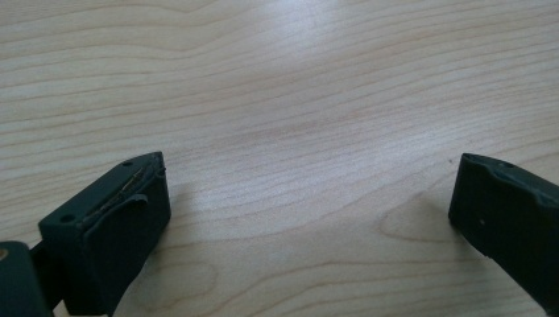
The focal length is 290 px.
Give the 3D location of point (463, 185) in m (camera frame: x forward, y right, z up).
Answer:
(0.077, 0.050, -0.007)

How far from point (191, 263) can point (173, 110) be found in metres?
0.059

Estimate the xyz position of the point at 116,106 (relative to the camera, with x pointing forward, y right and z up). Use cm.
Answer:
(11.5, -6.6, 2.1)

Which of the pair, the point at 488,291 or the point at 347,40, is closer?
the point at 488,291

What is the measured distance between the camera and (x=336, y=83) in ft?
0.389

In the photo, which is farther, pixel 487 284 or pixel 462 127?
pixel 462 127

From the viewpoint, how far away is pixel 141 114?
11.4 cm

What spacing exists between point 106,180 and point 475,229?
0.095 meters

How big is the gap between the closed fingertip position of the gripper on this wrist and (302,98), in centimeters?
2.7

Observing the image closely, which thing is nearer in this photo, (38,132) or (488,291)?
(488,291)

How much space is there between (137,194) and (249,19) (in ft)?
0.331

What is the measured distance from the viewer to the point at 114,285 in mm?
63

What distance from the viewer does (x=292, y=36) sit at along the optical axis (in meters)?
0.130

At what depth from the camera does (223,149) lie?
0.351ft

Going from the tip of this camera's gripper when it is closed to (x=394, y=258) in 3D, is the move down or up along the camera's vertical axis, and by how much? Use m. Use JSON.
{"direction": "down", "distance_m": 0.030}

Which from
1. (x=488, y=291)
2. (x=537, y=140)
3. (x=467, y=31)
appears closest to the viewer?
(x=488, y=291)

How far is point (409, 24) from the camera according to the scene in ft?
0.433

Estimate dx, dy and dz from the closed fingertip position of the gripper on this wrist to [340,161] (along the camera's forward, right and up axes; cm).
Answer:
(-0.7, 1.2, 0.1)

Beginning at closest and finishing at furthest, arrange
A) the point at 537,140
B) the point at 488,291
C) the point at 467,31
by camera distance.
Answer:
the point at 488,291
the point at 537,140
the point at 467,31

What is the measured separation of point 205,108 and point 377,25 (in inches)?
3.45

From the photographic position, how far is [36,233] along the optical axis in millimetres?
96

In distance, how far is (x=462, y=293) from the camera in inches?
3.41

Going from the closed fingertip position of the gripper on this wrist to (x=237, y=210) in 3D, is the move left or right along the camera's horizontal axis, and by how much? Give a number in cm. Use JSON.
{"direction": "left", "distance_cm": 2.4}

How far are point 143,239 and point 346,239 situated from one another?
0.199 feet

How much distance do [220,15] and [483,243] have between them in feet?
0.446

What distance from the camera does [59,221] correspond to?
0.055 m

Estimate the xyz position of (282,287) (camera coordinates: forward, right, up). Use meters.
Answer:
(0.088, 0.001, -0.040)
